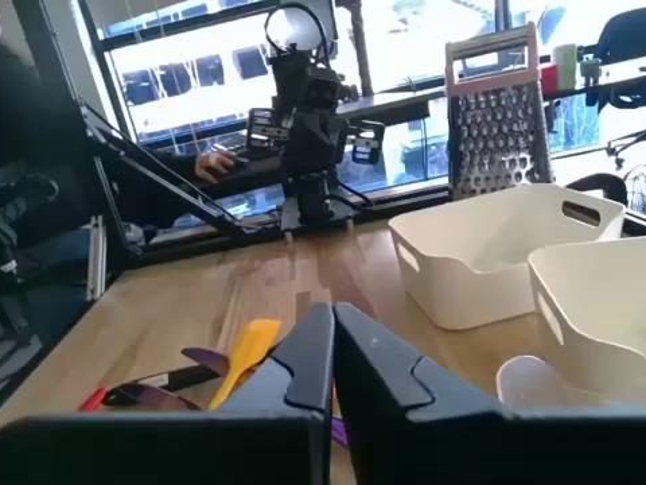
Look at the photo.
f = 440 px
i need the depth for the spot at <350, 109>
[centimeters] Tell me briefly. Roughly 123.6 cm.
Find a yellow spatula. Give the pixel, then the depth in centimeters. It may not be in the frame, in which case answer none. <246, 349>, 40.1 cm
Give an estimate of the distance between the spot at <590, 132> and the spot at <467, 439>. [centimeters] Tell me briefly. It comes to 424.9 cm.
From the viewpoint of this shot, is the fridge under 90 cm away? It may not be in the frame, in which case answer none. none
